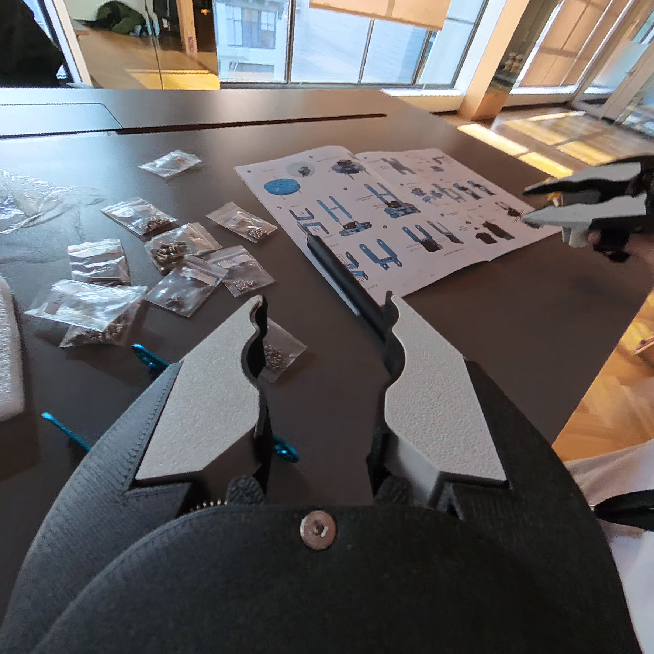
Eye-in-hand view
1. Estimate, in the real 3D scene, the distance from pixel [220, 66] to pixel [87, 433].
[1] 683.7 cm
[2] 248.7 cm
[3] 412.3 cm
[3] 412.3 cm
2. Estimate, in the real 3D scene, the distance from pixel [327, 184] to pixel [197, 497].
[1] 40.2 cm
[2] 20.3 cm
[1] 40.2 cm
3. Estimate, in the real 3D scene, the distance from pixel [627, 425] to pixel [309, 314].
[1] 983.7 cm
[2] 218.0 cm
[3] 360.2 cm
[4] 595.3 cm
[2] 218.0 cm
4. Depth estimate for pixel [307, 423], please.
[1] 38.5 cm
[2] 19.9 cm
[2] 19.9 cm
